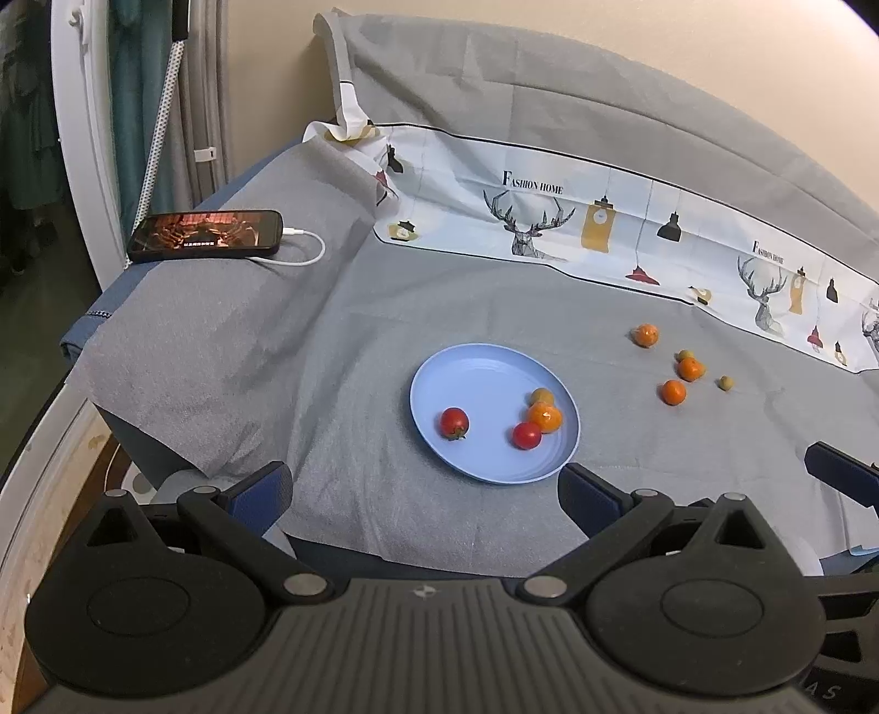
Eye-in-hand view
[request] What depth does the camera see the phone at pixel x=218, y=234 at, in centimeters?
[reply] 34.5 centimeters
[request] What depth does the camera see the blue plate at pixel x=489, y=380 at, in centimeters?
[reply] 48.4 centimeters
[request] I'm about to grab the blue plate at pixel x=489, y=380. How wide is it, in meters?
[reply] 0.194 meters
